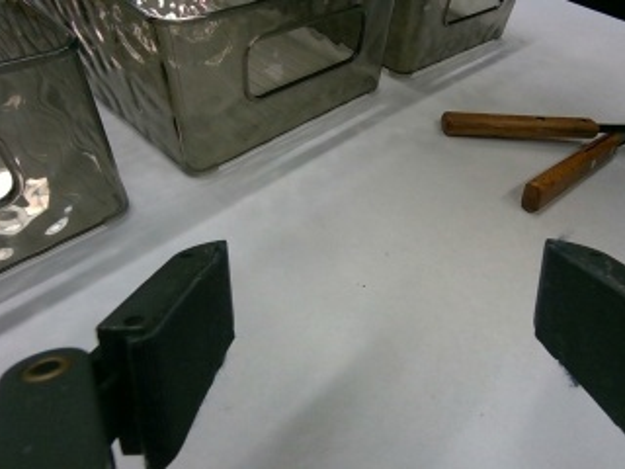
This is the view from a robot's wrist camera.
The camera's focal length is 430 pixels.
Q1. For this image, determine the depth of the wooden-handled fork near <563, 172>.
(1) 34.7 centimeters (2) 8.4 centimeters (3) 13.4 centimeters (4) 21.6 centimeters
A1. 4

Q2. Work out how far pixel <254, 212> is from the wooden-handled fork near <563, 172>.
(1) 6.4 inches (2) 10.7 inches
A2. 1

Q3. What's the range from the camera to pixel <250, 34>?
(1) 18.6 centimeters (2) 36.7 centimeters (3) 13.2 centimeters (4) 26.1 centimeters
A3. 1

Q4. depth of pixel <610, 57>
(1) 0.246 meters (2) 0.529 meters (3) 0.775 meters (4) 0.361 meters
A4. 4

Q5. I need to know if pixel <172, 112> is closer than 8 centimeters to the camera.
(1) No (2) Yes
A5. 1

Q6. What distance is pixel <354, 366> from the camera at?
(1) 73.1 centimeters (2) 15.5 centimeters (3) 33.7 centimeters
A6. 2

